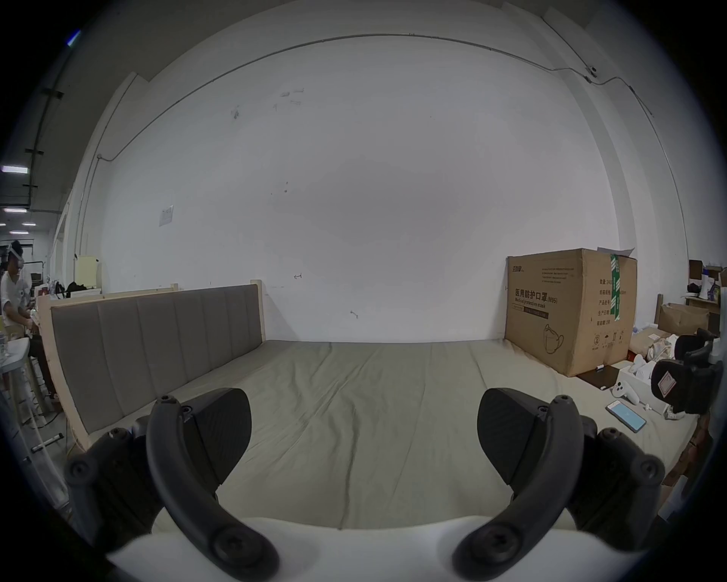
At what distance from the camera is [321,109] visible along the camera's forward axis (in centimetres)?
115.2

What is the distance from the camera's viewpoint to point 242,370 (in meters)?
0.80

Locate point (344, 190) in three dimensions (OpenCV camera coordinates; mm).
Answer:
(-113, -602, 1182)

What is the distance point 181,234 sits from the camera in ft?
4.27

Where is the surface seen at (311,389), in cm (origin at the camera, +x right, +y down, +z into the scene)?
(-18.0, 33.5, 68.1)

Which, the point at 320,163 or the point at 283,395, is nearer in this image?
the point at 283,395

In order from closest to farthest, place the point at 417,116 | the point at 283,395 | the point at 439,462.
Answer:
the point at 439,462 → the point at 283,395 → the point at 417,116

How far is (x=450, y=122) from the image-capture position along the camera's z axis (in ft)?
3.52

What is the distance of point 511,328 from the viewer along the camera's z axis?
3.484ft

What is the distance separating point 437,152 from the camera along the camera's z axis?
1.10 m

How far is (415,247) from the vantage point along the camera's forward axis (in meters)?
1.17

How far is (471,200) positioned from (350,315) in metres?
1.00

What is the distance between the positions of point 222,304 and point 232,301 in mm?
83

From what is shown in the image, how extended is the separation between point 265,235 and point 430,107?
1417 mm

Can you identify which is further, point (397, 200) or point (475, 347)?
point (397, 200)

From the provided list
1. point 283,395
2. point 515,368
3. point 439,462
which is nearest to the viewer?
point 439,462

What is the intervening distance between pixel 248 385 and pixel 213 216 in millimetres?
1264

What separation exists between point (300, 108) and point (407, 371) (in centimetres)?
181.4

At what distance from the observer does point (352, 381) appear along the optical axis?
747 millimetres

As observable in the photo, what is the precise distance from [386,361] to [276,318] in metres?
0.75

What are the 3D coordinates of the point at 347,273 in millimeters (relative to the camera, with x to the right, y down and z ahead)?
(-93, -103, 1219)

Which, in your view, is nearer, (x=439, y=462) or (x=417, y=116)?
(x=439, y=462)

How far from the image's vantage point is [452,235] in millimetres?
1142
